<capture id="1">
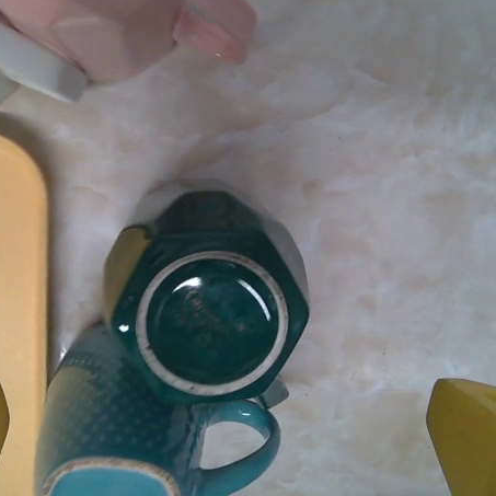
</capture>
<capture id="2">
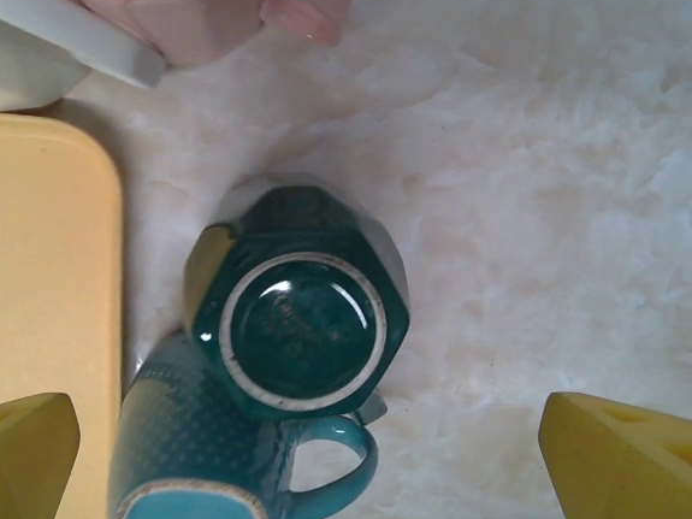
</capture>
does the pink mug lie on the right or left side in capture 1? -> Left
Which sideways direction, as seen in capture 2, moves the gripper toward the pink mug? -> Left
